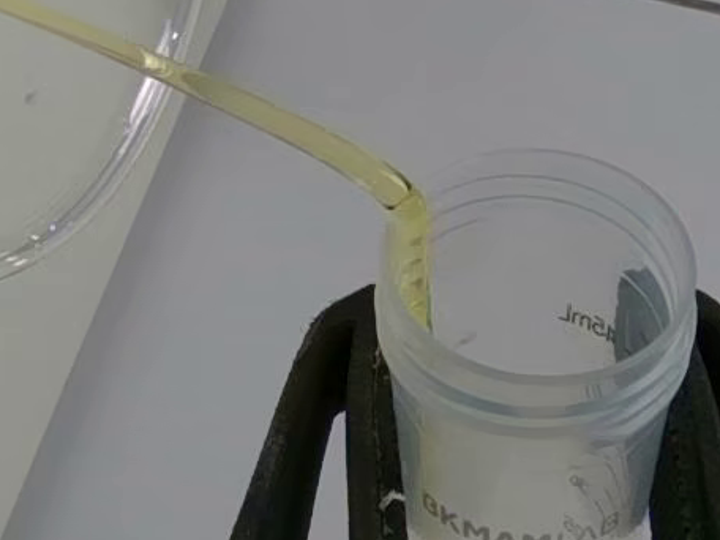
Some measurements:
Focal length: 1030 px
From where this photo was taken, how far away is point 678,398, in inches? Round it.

5 in

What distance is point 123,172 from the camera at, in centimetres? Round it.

37 cm

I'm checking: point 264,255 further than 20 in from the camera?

no

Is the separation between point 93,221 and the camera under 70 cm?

yes

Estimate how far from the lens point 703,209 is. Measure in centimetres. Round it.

37 cm

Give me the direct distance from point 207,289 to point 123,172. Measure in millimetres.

51 mm

